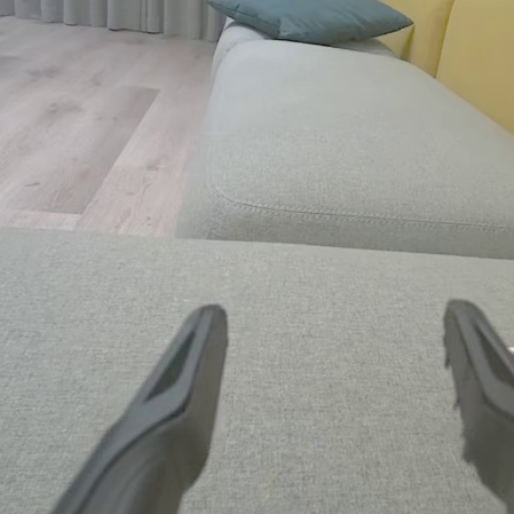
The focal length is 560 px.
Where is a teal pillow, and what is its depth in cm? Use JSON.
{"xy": [299, 10], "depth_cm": 158.7}
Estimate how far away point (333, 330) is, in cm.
34.5
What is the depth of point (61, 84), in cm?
211.9
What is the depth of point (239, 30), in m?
1.746
